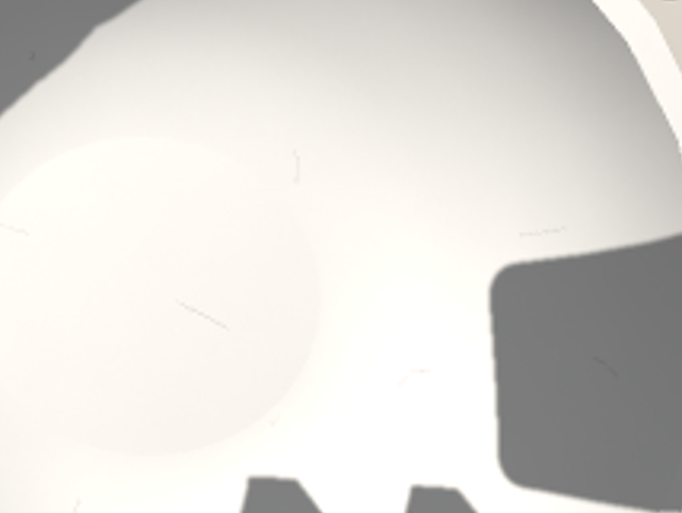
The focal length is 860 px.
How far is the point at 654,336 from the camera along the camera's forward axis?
0.379ft

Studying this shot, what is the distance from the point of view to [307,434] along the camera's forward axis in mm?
150

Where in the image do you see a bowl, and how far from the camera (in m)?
(109, 253), 0.133 m

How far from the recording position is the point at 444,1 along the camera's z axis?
10.7cm

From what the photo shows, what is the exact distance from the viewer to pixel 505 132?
11.9 centimetres

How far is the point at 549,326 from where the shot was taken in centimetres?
13.0

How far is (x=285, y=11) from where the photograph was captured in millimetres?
116

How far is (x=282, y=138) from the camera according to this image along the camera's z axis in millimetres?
130
